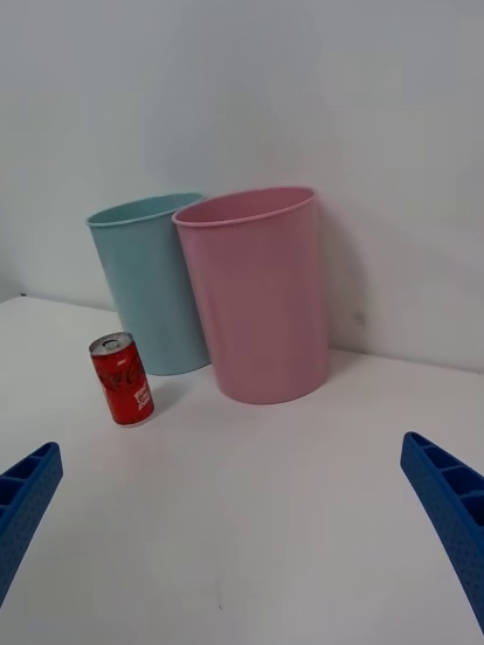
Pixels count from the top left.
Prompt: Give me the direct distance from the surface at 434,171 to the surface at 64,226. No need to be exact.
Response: 27 in

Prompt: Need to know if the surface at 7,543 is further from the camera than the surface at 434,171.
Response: no

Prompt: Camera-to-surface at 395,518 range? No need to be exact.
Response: 15 in

